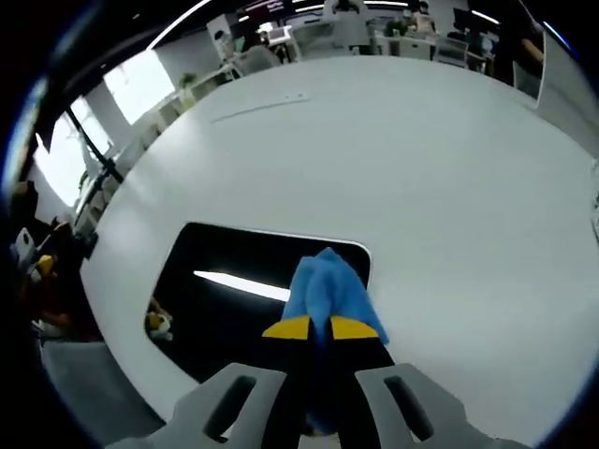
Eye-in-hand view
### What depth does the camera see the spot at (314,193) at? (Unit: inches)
About 8.1 inches.

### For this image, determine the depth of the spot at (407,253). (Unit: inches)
About 5.8 inches.

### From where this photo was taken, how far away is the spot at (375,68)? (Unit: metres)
About 0.456 metres.

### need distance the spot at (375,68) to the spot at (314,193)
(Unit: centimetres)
About 58.1 centimetres.

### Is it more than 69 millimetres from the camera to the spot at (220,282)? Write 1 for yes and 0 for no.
1

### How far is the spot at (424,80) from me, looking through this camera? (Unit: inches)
About 14.1 inches.

